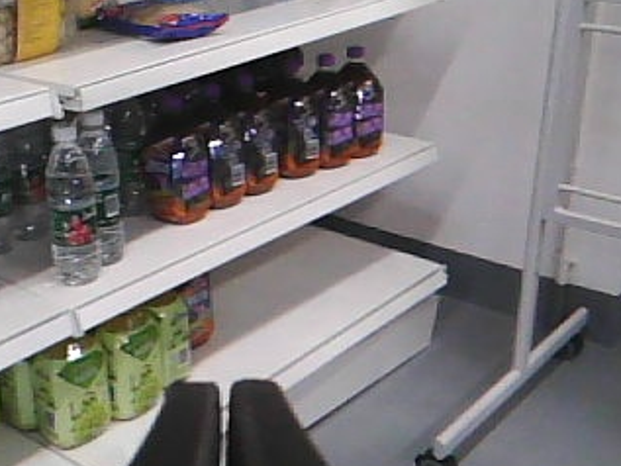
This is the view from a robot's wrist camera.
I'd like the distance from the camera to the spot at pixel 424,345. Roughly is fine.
About 200 centimetres.
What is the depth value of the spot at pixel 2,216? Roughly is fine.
About 139 centimetres.
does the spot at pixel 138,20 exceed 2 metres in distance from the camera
Nope.
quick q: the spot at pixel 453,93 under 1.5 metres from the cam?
Nope.
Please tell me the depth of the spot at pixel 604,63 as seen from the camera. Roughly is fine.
About 184 centimetres.
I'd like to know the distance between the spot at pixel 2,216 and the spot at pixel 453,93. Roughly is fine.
About 104 centimetres.
